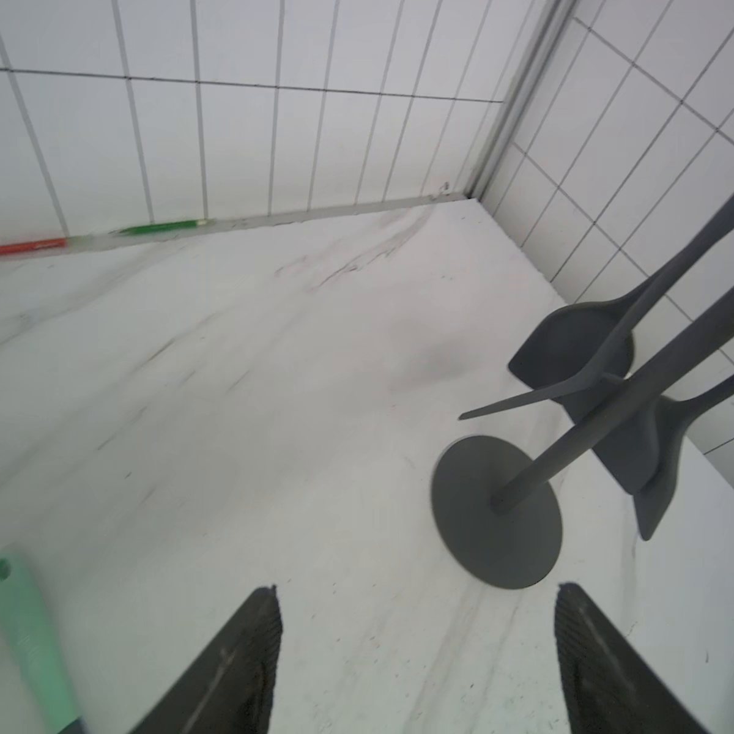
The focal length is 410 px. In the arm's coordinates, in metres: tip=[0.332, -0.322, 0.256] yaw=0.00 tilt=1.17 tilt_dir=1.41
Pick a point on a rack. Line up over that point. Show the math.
Rack: at (503, 546)
Where the gripper would land: (286, 676)
Offset right in the picture ≈ 0.175 m
Offset up in the picture ≈ 0.094 m
Picture right, in the arm's axes = (cos(yaw), sin(yaw)) = (cos(0.00), sin(0.00)) = (1.000, 0.000)
Picture up, in the arm's axes = (-sin(yaw), cos(yaw)) = (0.000, 1.000)
Move = offset right · picture right + offset up · picture up = 0.175 · (1.000, 0.000) + 0.094 · (0.000, 1.000) = (0.175, 0.094) m
Target = tip + move = (0.332, -0.322) + (0.175, 0.094) = (0.507, -0.228) m
Length of the move = √(0.175² + 0.094²) = 0.199 m
Lined up before moving (within 0.02 m)? 0.199 ≥ 0.02, so no
